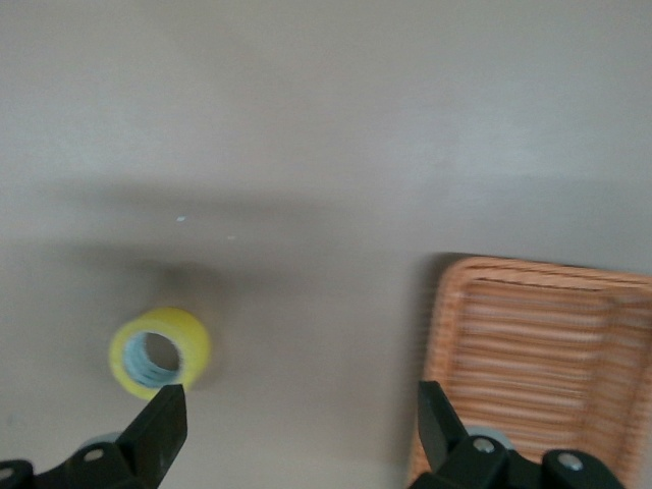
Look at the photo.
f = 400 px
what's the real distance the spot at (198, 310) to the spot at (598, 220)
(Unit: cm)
49.8 cm
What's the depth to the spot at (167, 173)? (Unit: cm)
48.2 cm
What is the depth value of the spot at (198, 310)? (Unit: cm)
51.0 cm
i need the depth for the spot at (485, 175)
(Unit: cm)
45.4 cm
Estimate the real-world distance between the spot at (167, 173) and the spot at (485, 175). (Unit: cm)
38.0 cm
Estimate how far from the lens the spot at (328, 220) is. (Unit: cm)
47.6 cm
